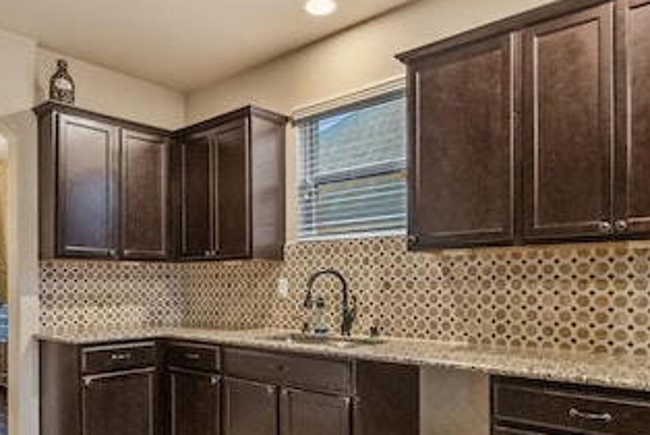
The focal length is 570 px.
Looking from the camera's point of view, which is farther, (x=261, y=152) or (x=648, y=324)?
(x=261, y=152)

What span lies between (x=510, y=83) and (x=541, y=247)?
72 centimetres

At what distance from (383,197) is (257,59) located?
1.48m

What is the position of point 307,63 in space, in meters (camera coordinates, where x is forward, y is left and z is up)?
(3.96, 0.13, 1.00)

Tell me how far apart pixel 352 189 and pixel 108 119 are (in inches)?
68.0

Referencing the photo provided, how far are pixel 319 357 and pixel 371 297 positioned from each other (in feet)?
2.31

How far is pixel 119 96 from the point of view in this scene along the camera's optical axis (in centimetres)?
436

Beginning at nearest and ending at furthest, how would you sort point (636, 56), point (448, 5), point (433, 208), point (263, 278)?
1. point (636, 56)
2. point (433, 208)
3. point (448, 5)
4. point (263, 278)

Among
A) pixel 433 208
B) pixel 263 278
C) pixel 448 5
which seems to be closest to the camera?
pixel 433 208

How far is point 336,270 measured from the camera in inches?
141

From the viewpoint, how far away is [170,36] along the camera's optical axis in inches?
150

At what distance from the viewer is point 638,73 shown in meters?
2.31

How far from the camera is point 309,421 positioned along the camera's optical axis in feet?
9.15

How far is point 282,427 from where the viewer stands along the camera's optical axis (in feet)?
9.52

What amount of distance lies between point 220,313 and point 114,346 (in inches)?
40.4

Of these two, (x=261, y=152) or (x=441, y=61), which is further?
(x=261, y=152)

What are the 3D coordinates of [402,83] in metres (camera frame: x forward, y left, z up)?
(3.39, -0.43, 0.73)

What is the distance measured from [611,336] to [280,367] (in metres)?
1.58

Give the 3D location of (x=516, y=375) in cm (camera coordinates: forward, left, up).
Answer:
(212, -71, -60)

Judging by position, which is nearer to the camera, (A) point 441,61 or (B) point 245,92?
(A) point 441,61

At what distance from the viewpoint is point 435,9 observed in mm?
3340

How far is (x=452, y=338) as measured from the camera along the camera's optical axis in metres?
3.02

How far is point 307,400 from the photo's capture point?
2811 millimetres
